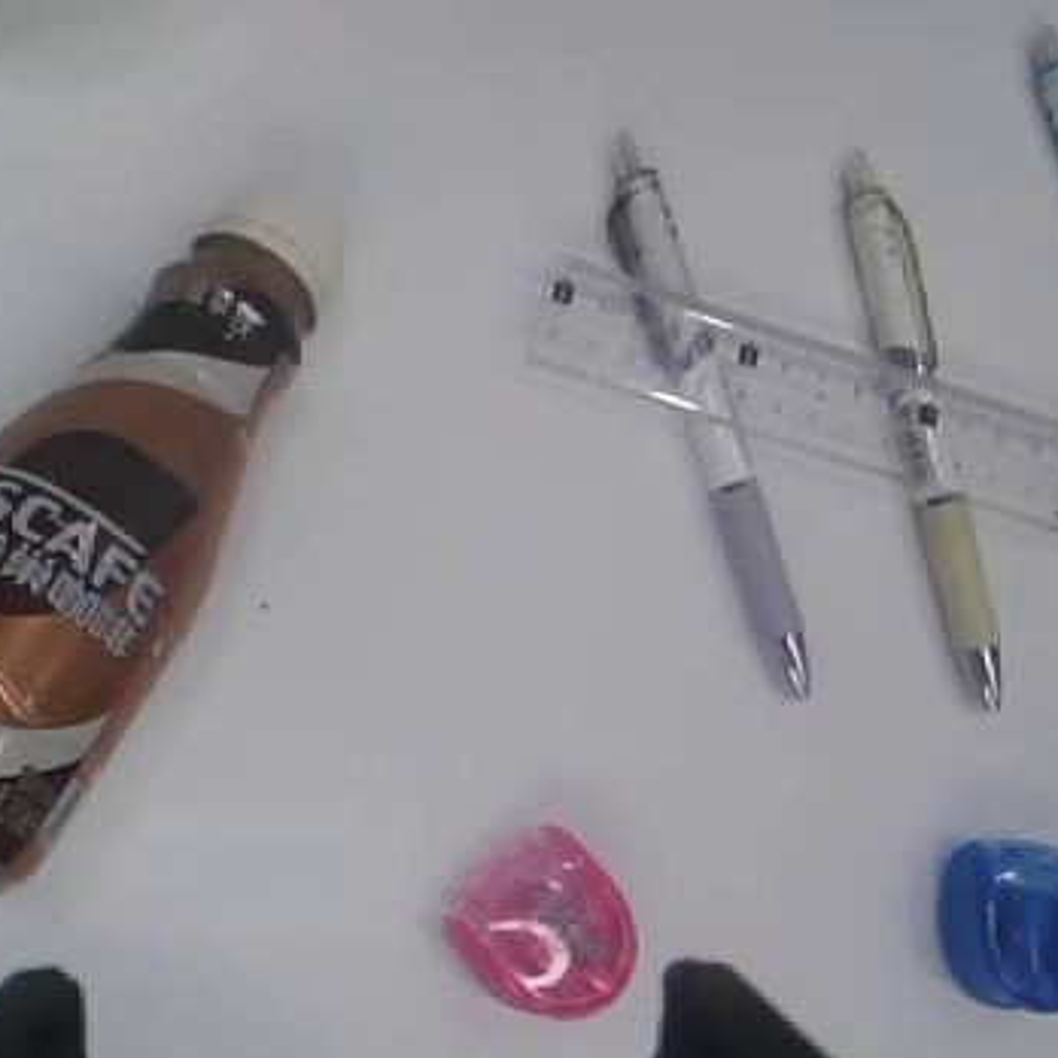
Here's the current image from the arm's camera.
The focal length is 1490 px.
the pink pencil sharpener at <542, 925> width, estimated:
3.8cm
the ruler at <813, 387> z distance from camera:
38.1cm
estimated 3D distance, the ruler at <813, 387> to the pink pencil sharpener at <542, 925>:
15.5cm
